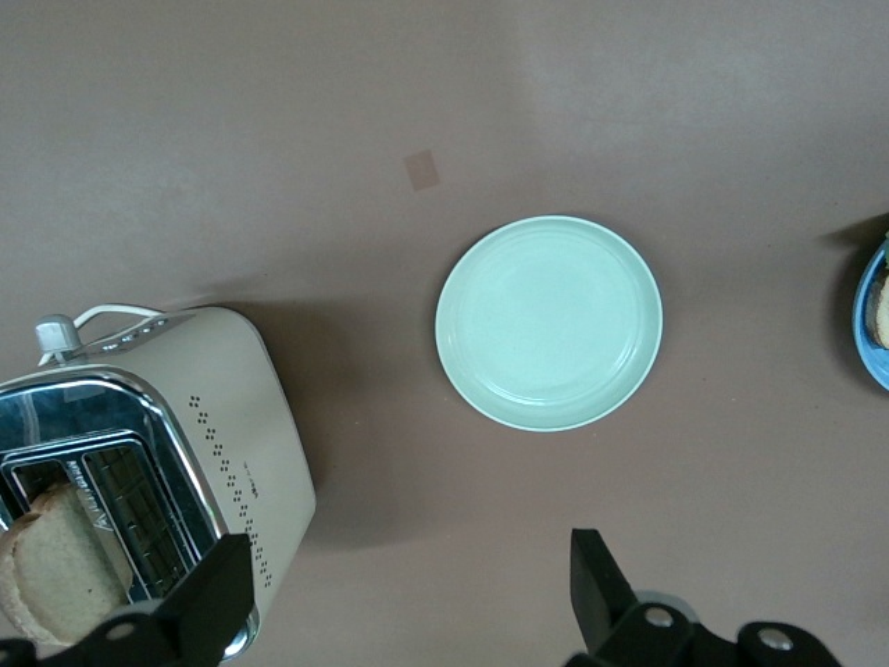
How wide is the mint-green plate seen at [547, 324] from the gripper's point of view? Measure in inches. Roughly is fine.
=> 8 inches.
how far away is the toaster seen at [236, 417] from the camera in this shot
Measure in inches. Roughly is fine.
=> 17 inches.
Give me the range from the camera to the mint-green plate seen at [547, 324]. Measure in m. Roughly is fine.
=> 0.49 metres.
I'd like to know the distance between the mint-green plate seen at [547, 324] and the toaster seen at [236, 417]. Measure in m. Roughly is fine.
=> 0.28 metres.
